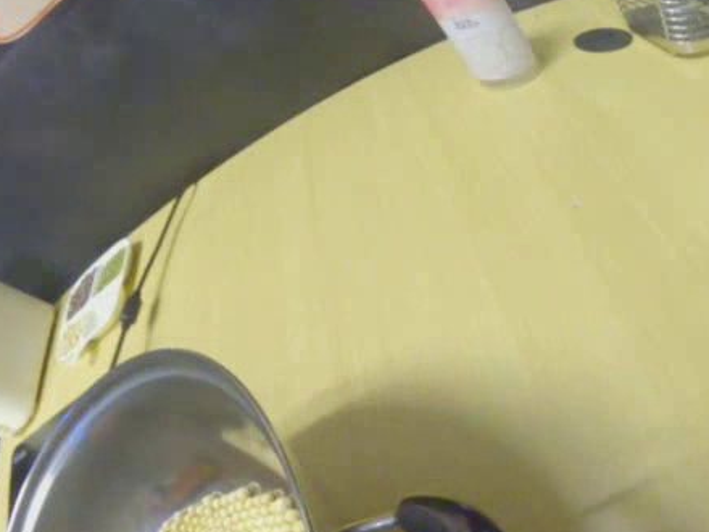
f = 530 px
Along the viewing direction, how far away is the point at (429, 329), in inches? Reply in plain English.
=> 12.6 inches.
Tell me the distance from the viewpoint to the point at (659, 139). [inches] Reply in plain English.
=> The camera is 12.2 inches from the point at (659, 139).
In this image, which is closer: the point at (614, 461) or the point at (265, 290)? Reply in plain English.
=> It looks like the point at (614, 461) is nearer.
